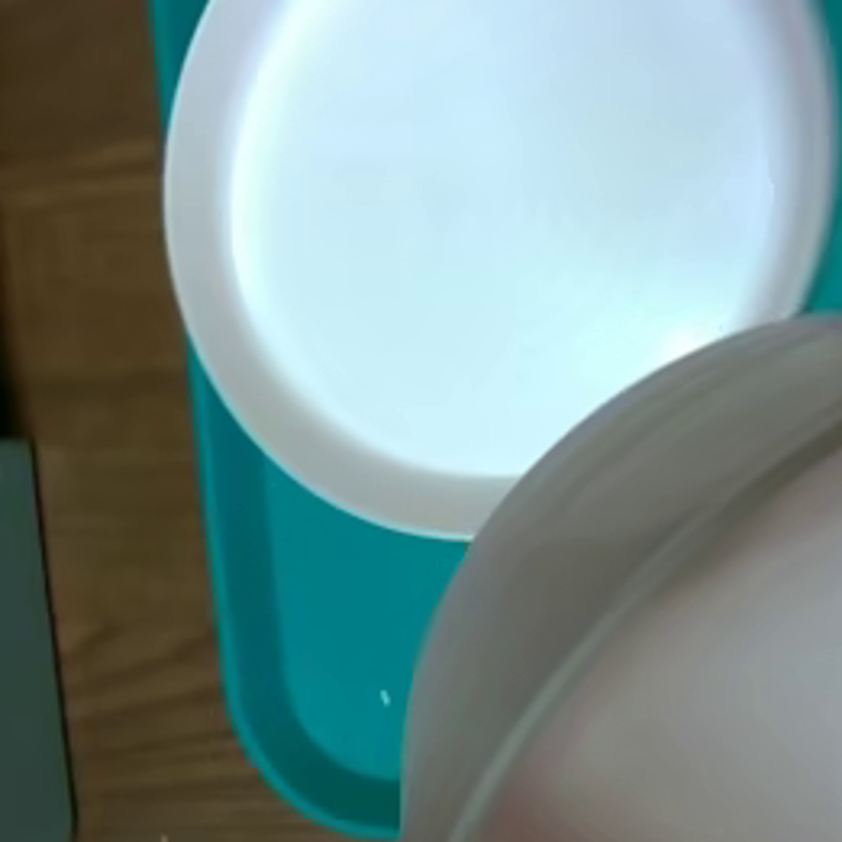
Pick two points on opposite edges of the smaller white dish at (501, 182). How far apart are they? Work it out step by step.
Physical size ≈ 18.4 cm
Edges: (172, 266), (814, 266)
Apparent size = 814 − 172 = 642 px
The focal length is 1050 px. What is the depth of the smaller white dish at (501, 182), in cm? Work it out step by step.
Distance from the camera = focal length × physical size ÷ apparent size = 1050 × 18.4 ÷ 642 = 30.1 cm
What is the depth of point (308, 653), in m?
0.353
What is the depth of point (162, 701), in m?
0.388
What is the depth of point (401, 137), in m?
0.300
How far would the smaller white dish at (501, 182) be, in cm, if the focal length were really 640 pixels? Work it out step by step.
Distance from the camera = focal length × physical size ÷ apparent size = 640 × 18.4 ÷ 642 = 18.3 cm
